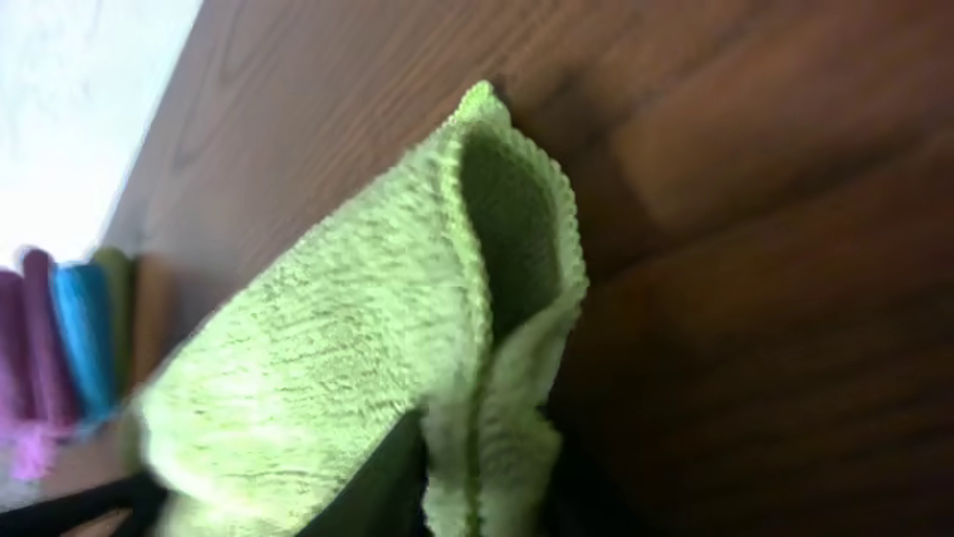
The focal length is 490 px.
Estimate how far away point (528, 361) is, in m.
0.082
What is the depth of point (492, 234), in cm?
9.4
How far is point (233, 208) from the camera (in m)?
0.248
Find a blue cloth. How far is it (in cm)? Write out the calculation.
Position in the image: (78, 282)
Endpoints: (76, 266), (99, 426)
Size in the image = √((99 − 76)² + (426 − 266)²) = 162 px
Real size ≈ 12.0 cm
Distance from the camera = focal length × real size / size in the image = 490 × 12.0 / 162 = 36.3 cm
